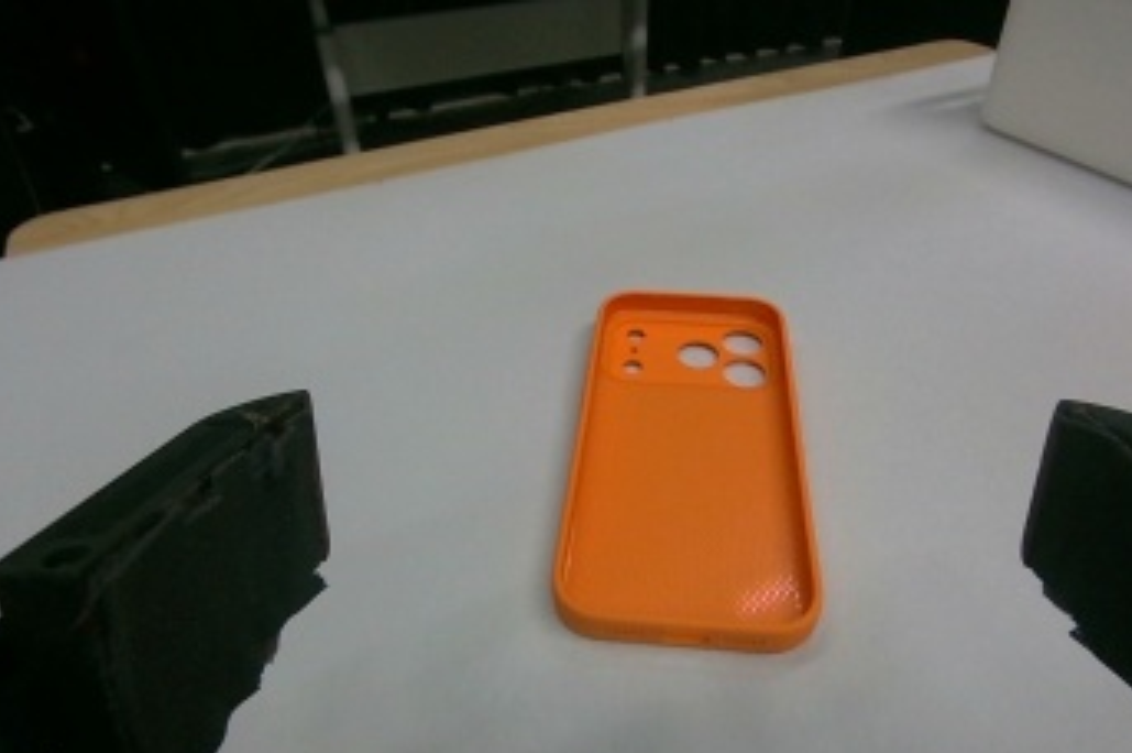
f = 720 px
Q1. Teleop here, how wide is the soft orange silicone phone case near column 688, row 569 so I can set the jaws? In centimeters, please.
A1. 8 centimeters

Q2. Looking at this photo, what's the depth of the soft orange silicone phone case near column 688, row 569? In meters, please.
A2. 0.21 meters

